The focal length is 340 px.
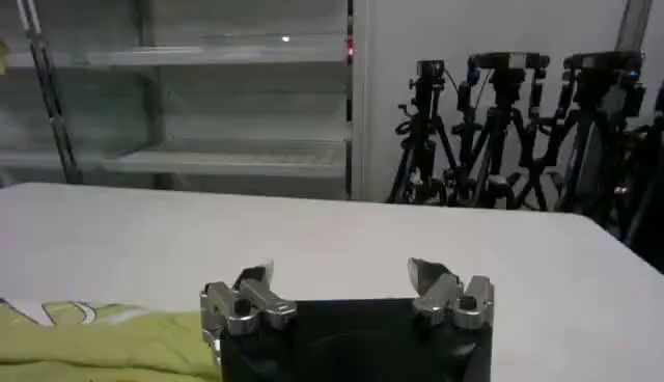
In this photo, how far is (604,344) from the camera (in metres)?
0.316

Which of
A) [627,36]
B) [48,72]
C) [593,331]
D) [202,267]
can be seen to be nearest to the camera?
[593,331]

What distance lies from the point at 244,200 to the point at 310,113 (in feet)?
2.828

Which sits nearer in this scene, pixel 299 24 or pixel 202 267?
pixel 202 267

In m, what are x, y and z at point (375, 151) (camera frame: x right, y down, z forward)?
(0.180, -0.214, 1.591)

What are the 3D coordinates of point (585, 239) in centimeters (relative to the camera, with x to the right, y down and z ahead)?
(37.4, 6.2, 51.0)

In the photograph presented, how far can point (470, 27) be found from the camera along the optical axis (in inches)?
56.03

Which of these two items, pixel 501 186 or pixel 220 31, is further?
pixel 220 31

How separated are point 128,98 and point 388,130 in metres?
1.101

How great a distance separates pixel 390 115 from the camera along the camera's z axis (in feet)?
5.066

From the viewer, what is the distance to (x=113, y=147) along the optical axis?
1.314 m

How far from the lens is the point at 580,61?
1.101m

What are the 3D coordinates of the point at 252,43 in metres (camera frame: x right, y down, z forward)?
(-0.348, -0.643, 1.427)

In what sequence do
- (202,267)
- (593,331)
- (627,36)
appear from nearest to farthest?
(593,331) → (202,267) → (627,36)

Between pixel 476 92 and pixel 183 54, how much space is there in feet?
3.333

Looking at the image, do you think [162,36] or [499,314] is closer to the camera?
[499,314]

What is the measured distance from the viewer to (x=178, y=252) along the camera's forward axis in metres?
0.480

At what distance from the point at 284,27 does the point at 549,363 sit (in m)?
1.438

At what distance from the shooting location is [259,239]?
514 mm

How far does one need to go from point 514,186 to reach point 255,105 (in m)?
1.102

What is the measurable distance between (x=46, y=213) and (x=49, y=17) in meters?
0.805

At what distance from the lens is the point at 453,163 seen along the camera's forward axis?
122.6 cm

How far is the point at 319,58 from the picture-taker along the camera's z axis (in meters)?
1.052
